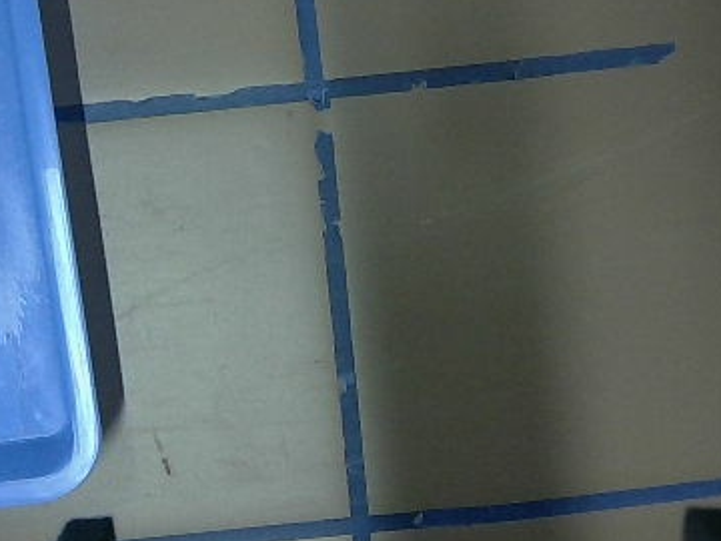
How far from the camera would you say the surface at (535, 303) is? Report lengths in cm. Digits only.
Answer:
51.0
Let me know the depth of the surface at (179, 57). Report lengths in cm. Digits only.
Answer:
45.7
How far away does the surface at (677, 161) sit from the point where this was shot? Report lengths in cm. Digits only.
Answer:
49.0
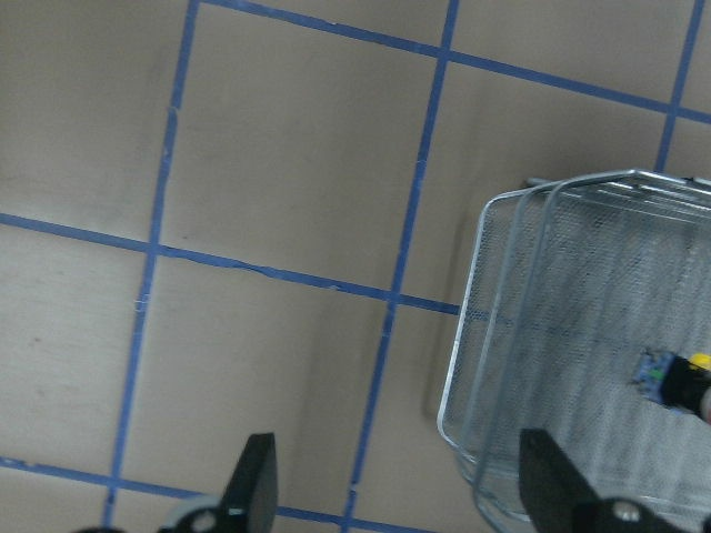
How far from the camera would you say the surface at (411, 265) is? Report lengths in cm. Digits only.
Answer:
51.0
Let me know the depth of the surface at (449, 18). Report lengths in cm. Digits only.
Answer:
49.0
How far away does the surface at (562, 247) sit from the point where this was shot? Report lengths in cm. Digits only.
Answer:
50.2
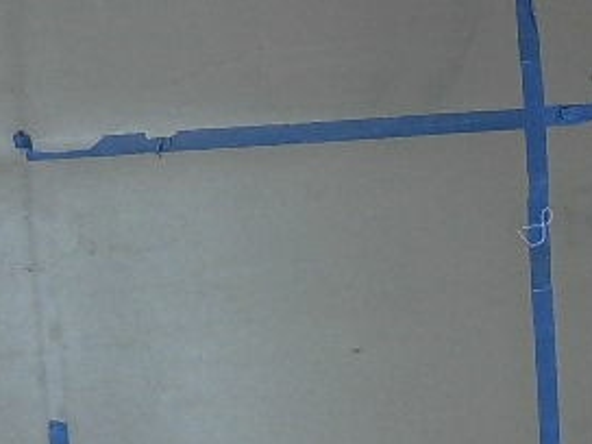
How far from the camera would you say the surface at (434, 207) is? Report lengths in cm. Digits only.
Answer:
48.8
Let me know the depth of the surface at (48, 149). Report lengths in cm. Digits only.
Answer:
50.5
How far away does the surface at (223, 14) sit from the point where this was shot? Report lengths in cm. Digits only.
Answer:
49.0
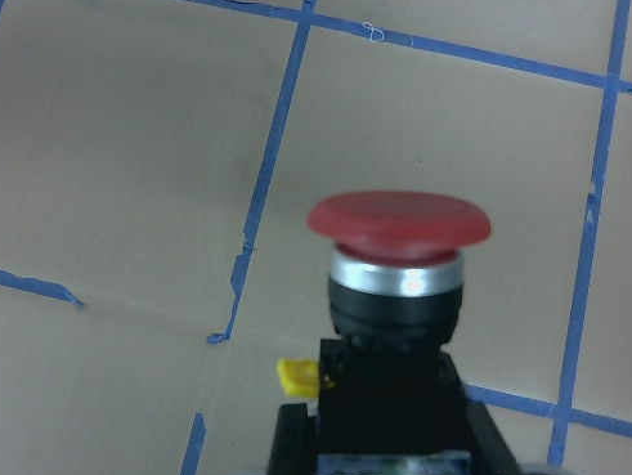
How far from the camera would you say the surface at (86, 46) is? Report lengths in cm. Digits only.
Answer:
43.2
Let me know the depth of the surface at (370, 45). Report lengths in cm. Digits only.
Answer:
42.9
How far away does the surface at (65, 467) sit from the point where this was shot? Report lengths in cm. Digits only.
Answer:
40.6
